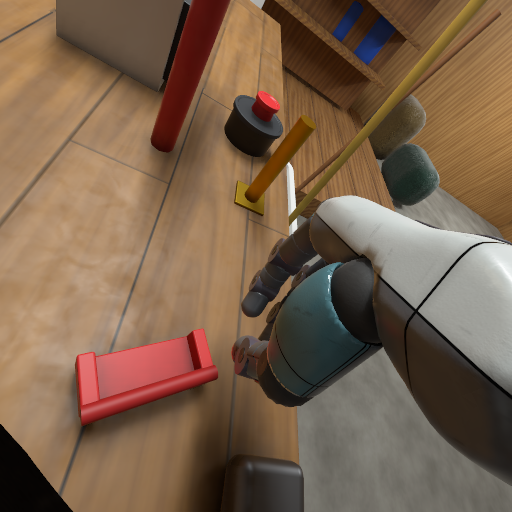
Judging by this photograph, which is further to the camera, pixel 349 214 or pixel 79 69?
pixel 79 69

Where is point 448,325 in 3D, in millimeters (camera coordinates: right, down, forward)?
(45, 16, 64)

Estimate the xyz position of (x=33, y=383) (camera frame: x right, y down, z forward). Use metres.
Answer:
(-0.175, 0.100, 0.216)

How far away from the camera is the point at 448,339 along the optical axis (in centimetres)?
6.3

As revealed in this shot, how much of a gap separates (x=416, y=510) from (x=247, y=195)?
64.86 inches

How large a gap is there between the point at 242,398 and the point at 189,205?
261 mm

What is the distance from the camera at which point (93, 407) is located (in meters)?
0.201

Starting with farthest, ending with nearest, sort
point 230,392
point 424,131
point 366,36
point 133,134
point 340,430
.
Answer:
1. point 424,131
2. point 366,36
3. point 340,430
4. point 133,134
5. point 230,392

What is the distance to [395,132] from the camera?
10.055ft

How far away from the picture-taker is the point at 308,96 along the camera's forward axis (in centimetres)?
281.9

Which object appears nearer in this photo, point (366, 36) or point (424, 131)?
point (366, 36)

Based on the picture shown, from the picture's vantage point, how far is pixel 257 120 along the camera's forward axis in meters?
0.513

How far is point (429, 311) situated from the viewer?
0.227 ft

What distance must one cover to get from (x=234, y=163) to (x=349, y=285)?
0.457 meters

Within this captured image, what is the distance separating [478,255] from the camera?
0.224 feet

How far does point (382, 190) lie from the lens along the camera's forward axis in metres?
2.554

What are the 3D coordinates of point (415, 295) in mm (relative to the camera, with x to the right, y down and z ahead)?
(43, 11, 74)

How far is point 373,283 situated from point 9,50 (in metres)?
0.545

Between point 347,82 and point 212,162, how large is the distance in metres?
3.118

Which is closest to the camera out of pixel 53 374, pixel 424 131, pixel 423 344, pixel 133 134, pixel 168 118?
pixel 423 344

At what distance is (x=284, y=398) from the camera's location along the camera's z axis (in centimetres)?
12.1

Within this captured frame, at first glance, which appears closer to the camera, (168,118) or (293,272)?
(293,272)

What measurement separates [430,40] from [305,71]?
4.799 ft
